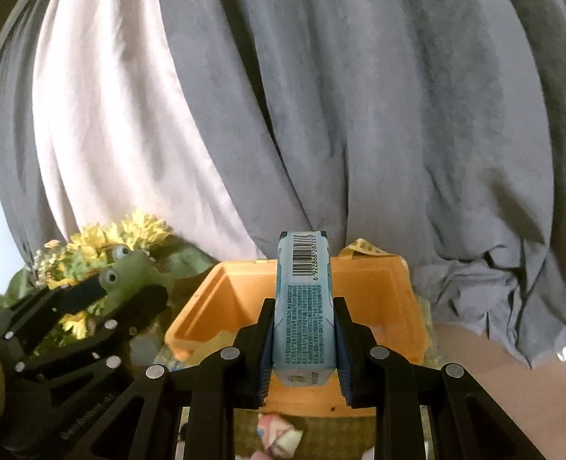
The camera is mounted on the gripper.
Which of the two, the pale blue tissue pack at [303, 304] or the basket at [382, 285], is further from the camera?
A) the pale blue tissue pack
B) the basket
Answer: B
I wonder if pixel [327, 84] is further away from the camera than pixel [346, 39].
A) Yes
B) No
Answer: A
So how far away from us is pixel [500, 126] in this picture?
A) 9.2 centimeters
B) 41.7 centimeters
C) 19.6 centimeters
Answer: C
Based on this photo, what's the distance between the pale blue tissue pack at [303, 304] and pixel [187, 252]?
A) 115.4 centimeters
B) 65.1 centimeters
C) 20.8 centimeters
D) 36.8 centimeters
Answer: D
